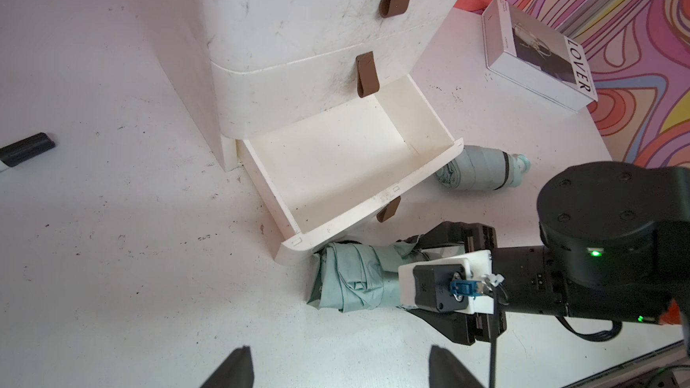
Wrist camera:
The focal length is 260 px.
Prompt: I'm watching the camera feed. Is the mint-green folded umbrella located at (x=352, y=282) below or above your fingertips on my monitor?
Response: above

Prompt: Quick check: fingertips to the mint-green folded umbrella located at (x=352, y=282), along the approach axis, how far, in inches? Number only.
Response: 5.7

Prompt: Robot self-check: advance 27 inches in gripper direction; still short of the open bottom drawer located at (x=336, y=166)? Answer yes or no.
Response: no

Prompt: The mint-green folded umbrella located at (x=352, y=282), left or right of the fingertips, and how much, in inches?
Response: 0.5 right

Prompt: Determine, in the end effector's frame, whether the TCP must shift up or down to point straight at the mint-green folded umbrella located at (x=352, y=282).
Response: down

